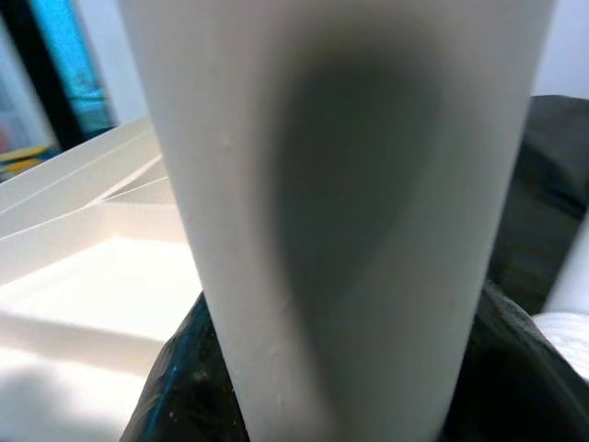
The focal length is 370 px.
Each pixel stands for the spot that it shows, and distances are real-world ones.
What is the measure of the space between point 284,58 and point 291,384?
44 mm

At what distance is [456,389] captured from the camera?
0.062m

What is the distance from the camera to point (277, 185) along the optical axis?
4.5 cm

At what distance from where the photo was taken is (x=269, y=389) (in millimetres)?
56

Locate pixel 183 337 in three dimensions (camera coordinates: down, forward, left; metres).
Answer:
(0.021, 0.063, 0.019)

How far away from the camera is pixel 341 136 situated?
0.139 ft

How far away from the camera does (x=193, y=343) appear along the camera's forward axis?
6.1 centimetres

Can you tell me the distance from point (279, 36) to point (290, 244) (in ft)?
0.080

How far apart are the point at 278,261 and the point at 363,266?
0.011m

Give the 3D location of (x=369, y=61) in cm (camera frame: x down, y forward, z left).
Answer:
(-1.7, 4.0, -0.8)

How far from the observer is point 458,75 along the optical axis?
4.7 cm

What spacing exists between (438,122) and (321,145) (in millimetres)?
16

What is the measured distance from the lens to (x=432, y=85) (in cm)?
4.4

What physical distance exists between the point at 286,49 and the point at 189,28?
0.036ft

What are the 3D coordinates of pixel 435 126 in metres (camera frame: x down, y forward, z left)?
(-0.011, 0.047, -0.018)

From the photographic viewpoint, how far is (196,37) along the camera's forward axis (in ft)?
0.131

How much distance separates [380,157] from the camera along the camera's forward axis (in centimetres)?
4.4
